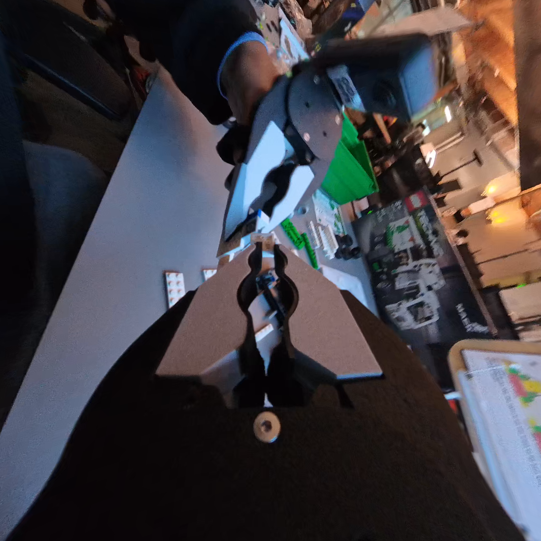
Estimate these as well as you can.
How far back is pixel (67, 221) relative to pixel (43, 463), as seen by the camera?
15.9 centimetres
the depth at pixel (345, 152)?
48.8 centimetres
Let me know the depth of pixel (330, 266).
46.8 centimetres
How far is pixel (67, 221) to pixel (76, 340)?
21.1 centimetres
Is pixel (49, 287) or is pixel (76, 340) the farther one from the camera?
pixel (49, 287)
